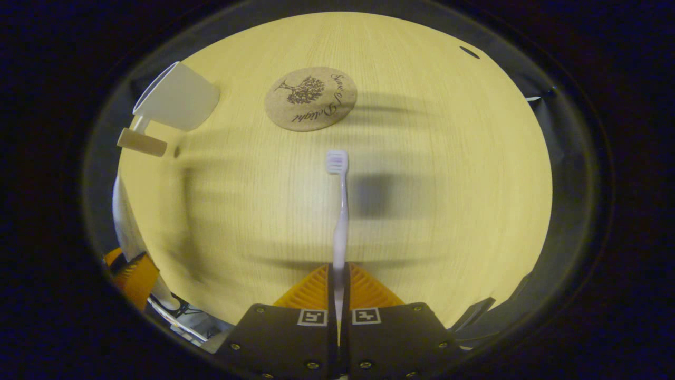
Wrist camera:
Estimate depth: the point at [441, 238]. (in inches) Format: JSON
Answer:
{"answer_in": 4.9}
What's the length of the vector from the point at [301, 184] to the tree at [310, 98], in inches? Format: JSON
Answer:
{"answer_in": 3.2}
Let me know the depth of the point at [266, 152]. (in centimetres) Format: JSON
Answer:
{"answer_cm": 12.4}
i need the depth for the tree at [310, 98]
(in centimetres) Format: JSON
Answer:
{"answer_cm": 11.3}
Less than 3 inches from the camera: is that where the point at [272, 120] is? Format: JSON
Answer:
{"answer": false}
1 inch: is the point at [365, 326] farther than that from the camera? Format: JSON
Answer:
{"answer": true}
